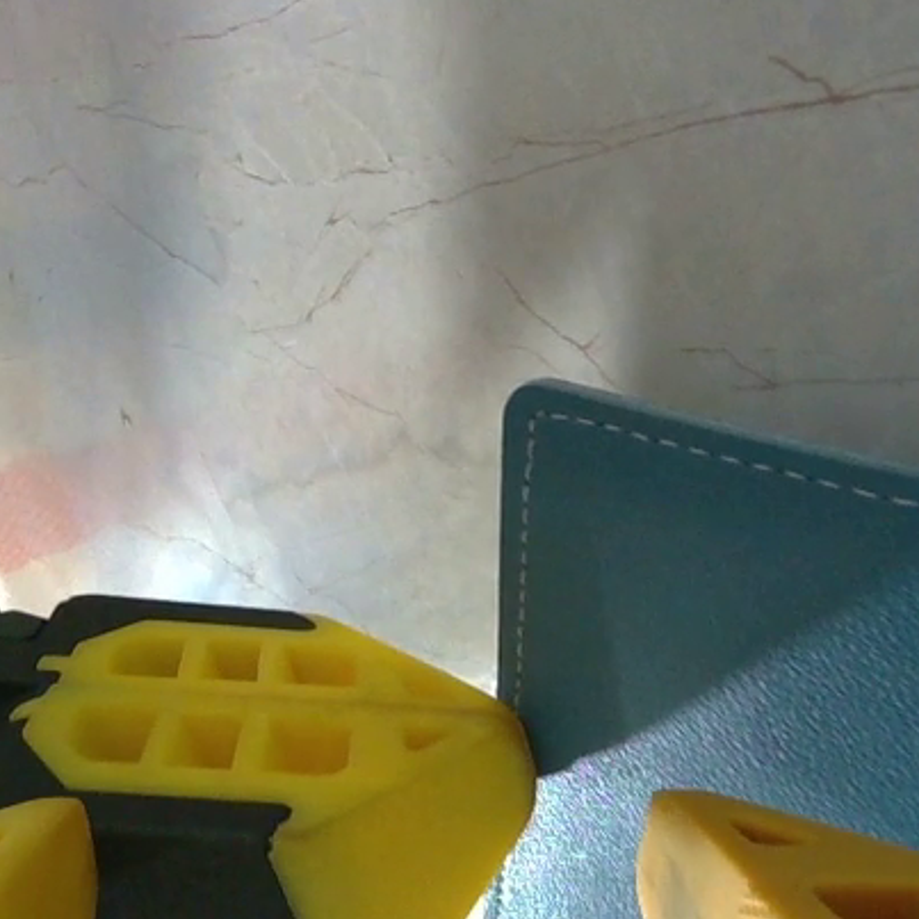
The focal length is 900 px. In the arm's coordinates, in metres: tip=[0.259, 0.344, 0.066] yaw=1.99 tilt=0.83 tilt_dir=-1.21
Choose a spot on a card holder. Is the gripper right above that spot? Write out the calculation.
Card holder: pixel (771, 641)
Where the gripper would land: (590, 687)
Error right in the image ≈ 0.021 m
Error up in the image ≈ 0.016 m
Image right, in the arm's axes = (cos(yaw), sin(yaw)) = (cos(1.99), sin(1.99)) = (-0.407, 0.913)
Image up, in the arm's axes = (-sin(yaw), cos(yaw)) = (-0.913, -0.407)
Move = error right × image right + error up × image up = 0.021 × (-0.407, 0.913) + 0.016 × (-0.913, -0.407) = (-0.023, 0.013) m
Goal = tip + move = (0.259, 0.344) + (-0.023, 0.013) = (0.236, 0.357) m
Length of the move = √((-0.023)² + 0.013²) = 0.026 m
Lined up (within 0.02 m)? 0.026 ≥ 0.02, so no
